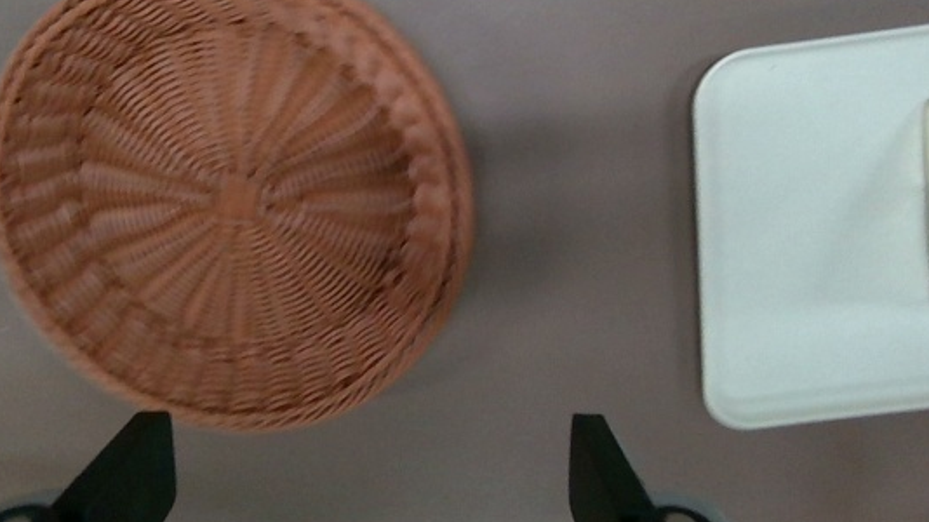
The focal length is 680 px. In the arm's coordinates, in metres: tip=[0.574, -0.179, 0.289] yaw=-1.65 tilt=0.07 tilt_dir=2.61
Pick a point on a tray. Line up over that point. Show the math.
Tray: at (813, 232)
Going straight down, the gripper lands at: (417, 195)
Gap right in the image ≈ 0.263 m
Gap up in the image ≈ -0.032 m
Image right, in the arm's axes = (cos(yaw), sin(yaw)) = (cos(-1.65), sin(-1.65)) = (-0.079, -0.997)
Image up, in the arm's axes = (-sin(yaw), cos(yaw)) = (0.997, -0.079)
Move = gap right × image right + gap up × image up = 0.263 × (-0.079, -0.997) + (-0.032) × (0.997, -0.079) = (-0.053, -0.260) m
Target = tip + move = (0.574, -0.179) + (-0.053, -0.260) = (0.521, -0.439) m
Length of the move = √((-0.053)² + (-0.260)²) = 0.265 m
Already lined up (within 0.02 m)? 0.265 ≥ 0.02, so no
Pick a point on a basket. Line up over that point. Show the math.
Basket: at (225, 190)
Going straight down, the gripper lands at: (417, 195)
Gap right in the image ≈ -0.126 m
Gap up in the image ≈ 0.000 m
Image right, in the arm's axes = (cos(yaw), sin(yaw)) = (cos(-1.65), sin(-1.65)) = (-0.079, -0.997)
Image up, in the arm's axes = (-sin(yaw), cos(yaw)) = (0.997, -0.079)
Move = gap right × image right + gap up × image up = -0.126 × (-0.079, -0.997) + 0.000 × (0.997, -0.079) = (0.010, 0.126) m
Target = tip + move = (0.574, -0.179) + (0.010, 0.126) = (0.584, -0.053) m
Length of the move = √(0.010² + 0.126²) = 0.126 m
Already lined up (within 0.02 m)? 0.126 ≥ 0.02, so no
